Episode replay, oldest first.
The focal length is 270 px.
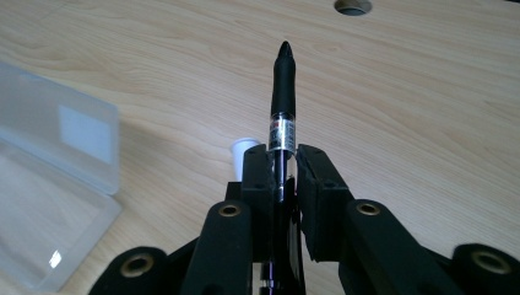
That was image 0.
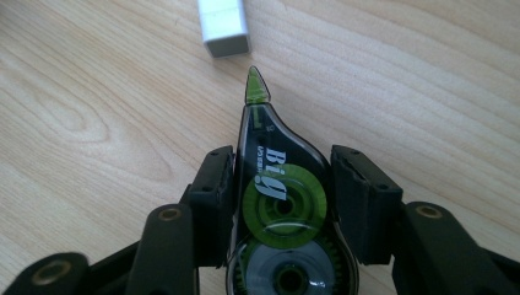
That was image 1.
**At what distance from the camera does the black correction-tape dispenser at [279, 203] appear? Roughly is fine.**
3 in

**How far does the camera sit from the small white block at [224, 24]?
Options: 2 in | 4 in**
4 in

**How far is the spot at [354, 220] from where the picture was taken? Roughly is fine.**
3 in

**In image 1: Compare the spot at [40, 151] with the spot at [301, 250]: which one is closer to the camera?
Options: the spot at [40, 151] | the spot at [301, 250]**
the spot at [301, 250]

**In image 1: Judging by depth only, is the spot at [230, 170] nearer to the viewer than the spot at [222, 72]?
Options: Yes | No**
Yes

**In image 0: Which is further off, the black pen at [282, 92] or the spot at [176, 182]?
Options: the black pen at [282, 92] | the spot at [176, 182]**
the spot at [176, 182]

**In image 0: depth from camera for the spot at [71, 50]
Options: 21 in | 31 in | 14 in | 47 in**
14 in

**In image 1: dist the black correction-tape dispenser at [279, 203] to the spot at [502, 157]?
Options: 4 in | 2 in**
4 in

